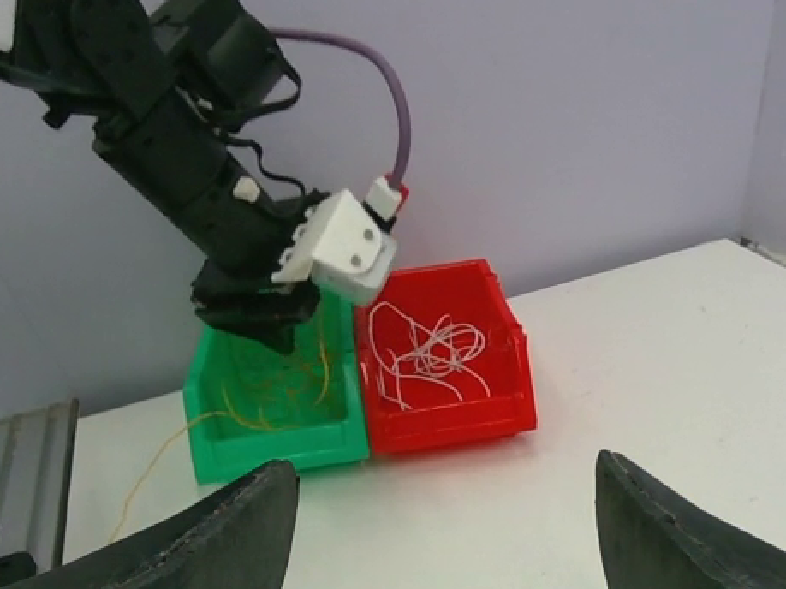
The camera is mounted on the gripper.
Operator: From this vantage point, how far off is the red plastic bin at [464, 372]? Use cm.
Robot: Approximately 56.1 cm
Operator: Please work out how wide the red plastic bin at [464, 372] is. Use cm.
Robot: Approximately 11.9 cm
